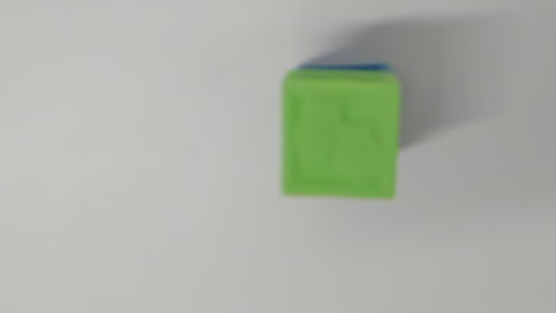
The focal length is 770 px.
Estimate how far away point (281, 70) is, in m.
0.45
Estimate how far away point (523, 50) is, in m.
0.44
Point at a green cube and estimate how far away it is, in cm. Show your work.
Location: (341, 113)
Edges: (284, 131), (398, 134)
Apparent span = √((398 − 284)² + (134 − 131)²) = 114 px
Actual span ≈ 5.3 cm
Depth = focal length × actual span / apparent span = 770 × 5.3 / 114 = 35.8 cm
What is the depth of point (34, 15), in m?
0.44
